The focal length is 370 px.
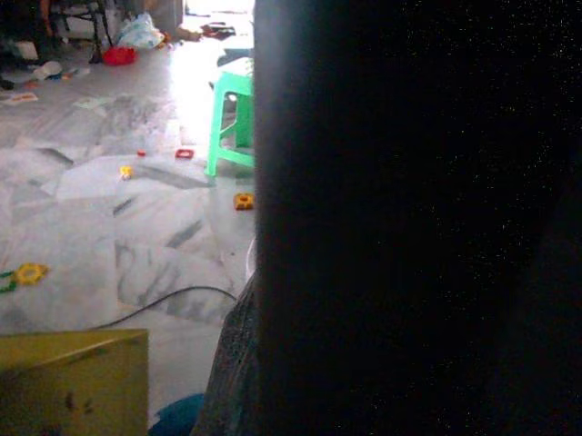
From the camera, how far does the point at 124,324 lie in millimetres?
902

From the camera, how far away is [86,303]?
3.088ft

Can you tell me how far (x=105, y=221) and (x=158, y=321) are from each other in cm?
45.1

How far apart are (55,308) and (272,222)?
3.518 feet

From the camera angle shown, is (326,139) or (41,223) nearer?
(326,139)

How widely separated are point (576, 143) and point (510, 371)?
3.8cm

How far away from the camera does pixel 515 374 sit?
0.204ft

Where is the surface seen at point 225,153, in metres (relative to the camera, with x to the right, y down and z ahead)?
(-0.238, -0.221, 1.372)

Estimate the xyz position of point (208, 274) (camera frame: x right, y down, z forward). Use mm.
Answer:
(-231, 178, 1050)

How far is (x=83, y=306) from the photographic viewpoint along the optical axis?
0.933 metres

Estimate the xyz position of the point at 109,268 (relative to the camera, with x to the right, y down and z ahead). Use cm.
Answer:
(-50.8, 15.8, 103.7)

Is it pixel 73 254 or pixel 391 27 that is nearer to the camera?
pixel 391 27

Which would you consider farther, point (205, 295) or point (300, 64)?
point (205, 295)

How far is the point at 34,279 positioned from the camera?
98.3 centimetres

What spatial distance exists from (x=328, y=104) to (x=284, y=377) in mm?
45

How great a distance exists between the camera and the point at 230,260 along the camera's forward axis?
1.101 meters

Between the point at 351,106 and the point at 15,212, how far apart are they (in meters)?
1.441

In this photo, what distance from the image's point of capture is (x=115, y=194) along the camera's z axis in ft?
4.263

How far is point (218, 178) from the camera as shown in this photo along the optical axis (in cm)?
143.6

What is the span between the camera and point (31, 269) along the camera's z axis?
3.308 ft

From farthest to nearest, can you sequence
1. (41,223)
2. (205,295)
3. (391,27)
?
(41,223) → (205,295) → (391,27)

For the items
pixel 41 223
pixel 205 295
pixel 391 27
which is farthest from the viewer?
pixel 41 223

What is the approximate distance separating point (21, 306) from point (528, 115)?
114.3cm
